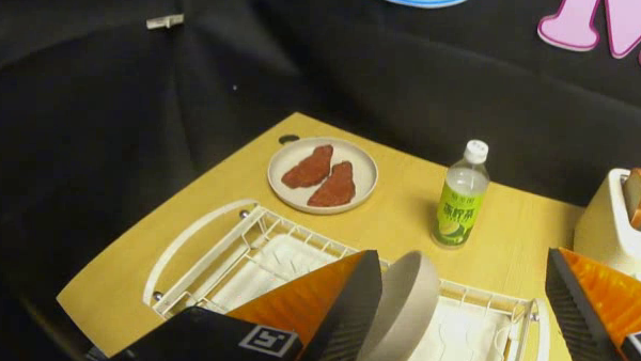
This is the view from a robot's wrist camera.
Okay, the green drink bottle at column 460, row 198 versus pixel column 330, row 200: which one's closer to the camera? the green drink bottle at column 460, row 198
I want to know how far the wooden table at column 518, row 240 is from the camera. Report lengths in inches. roughly 20.1 in
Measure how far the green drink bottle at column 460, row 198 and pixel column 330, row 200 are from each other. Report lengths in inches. roughly 9.0 in
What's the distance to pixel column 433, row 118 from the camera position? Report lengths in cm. roughly 69.3 cm
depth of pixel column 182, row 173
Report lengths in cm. roughly 102.9 cm
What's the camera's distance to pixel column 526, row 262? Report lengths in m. roughly 0.476 m
